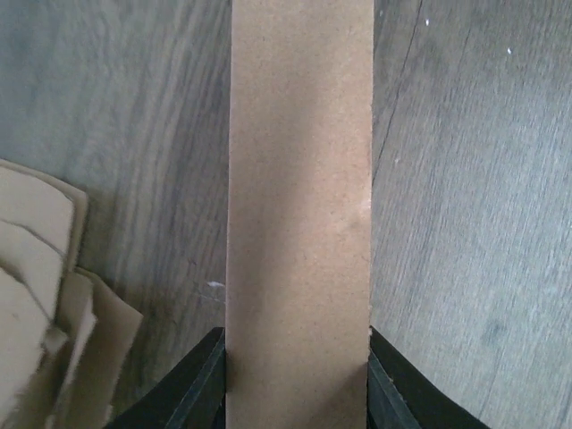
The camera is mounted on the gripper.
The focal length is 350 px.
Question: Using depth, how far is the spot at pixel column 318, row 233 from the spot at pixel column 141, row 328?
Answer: 8.7 inches

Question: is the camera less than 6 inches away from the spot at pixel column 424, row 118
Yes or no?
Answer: no

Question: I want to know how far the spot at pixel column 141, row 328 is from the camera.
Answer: 9.9 inches

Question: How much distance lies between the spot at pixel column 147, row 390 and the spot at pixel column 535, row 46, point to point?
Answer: 13.1 inches

